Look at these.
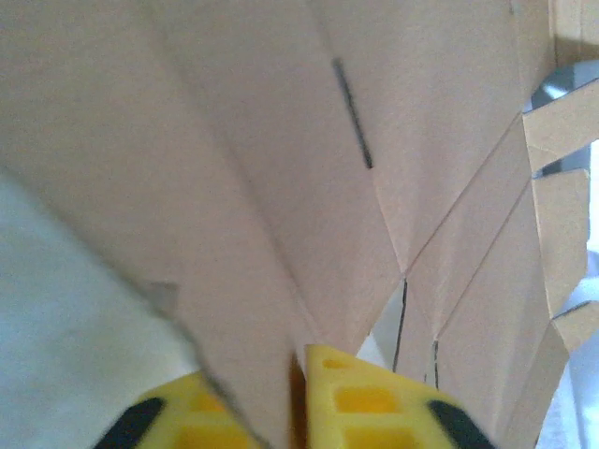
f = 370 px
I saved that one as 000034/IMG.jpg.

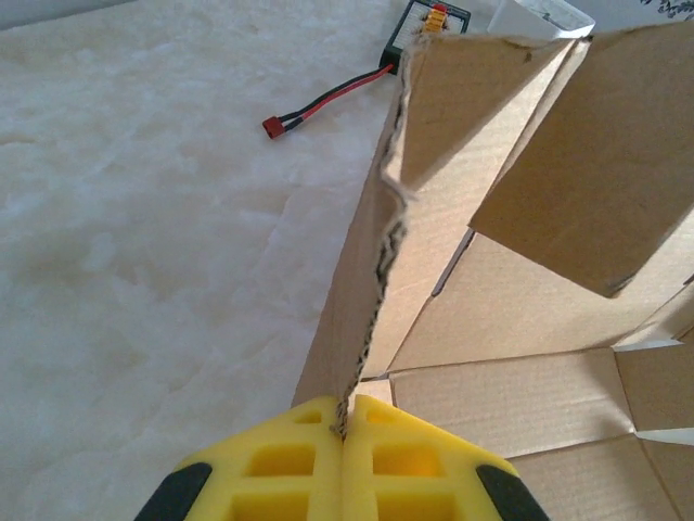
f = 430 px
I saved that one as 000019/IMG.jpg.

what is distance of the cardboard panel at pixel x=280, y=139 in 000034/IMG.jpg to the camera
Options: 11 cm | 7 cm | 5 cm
11 cm
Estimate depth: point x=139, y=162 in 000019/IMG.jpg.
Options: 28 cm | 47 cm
28 cm
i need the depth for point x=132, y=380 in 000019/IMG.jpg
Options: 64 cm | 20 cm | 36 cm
20 cm
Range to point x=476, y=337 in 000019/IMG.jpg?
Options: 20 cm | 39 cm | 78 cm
20 cm
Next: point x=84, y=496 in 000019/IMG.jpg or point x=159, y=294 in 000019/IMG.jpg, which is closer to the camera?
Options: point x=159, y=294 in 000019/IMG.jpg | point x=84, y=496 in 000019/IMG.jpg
point x=84, y=496 in 000019/IMG.jpg
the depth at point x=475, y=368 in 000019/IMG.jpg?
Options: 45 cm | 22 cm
22 cm
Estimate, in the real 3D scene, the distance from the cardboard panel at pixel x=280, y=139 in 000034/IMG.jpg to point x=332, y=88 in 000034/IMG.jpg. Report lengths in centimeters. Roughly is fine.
3 cm
